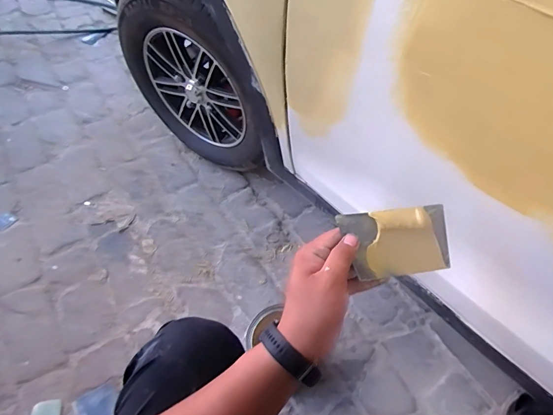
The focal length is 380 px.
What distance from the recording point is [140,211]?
45.53 inches

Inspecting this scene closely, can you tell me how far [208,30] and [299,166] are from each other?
0.35m

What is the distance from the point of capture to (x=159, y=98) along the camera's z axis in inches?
45.88

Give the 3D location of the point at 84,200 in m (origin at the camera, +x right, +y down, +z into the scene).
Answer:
(-0.572, -0.020, 1.173)

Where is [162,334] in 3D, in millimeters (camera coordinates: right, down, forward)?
(-143, 160, 491)

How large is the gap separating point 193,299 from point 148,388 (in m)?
0.56

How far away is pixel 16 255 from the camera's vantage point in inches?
42.12

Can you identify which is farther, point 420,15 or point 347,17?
point 347,17

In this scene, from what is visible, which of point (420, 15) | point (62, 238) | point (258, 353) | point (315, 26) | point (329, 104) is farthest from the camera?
point (62, 238)

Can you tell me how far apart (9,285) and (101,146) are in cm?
50.8

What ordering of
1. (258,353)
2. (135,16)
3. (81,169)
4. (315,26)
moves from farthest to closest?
(81,169) → (135,16) → (315,26) → (258,353)

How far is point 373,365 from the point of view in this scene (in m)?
0.90

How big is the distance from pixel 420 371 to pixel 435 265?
1.866 feet

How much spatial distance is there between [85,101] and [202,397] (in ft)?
4.36

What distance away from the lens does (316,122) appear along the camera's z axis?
0.70 m

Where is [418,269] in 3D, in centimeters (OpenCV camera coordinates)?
(16.0, 7.0, 42.6)

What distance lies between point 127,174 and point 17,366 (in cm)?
58.1

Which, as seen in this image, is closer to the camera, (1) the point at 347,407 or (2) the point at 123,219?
(1) the point at 347,407

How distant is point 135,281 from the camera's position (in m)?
1.03

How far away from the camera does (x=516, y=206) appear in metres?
0.45

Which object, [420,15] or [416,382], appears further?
[416,382]

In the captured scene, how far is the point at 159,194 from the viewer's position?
1189 mm

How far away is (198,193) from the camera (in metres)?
1.20
